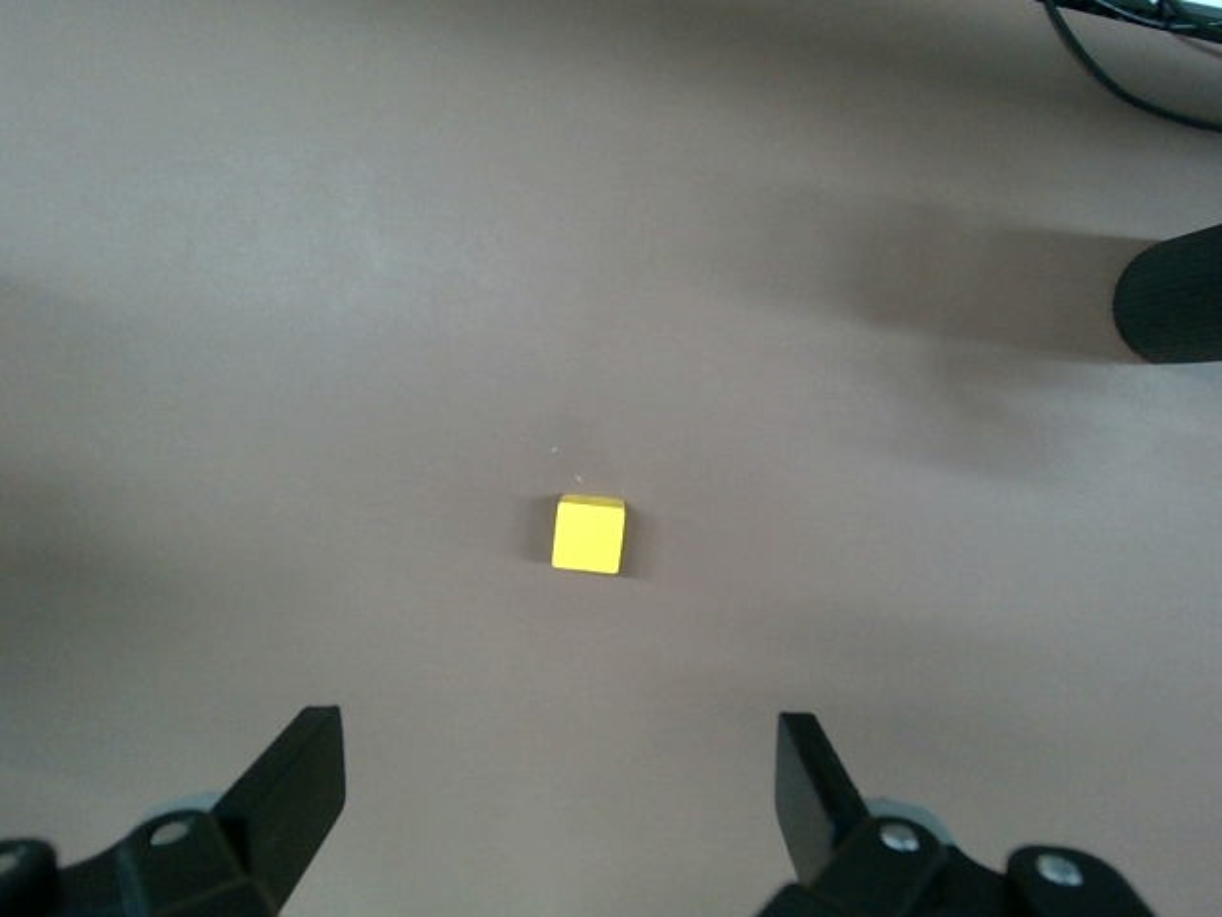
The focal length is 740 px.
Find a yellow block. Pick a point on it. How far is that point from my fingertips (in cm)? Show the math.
Where the fingertips would meet: pixel (567, 730), depth ≈ 16.4 cm
Yellow block: pixel (589, 533), depth ≈ 53.5 cm
Ahead = object depth − fingertip depth = 53.5 − 16.4 = 37.1 cm
Right of the fingertips ≈ -0.9 cm
Down from the fingertips ≈ -0.7 cm
Distance = √(ahead² + right² + down²) = √(37.1² + (-0.9)² + (-0.7)²) = 37.1 cm
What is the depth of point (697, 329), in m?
0.57
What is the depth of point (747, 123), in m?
0.56
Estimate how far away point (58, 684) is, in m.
0.60
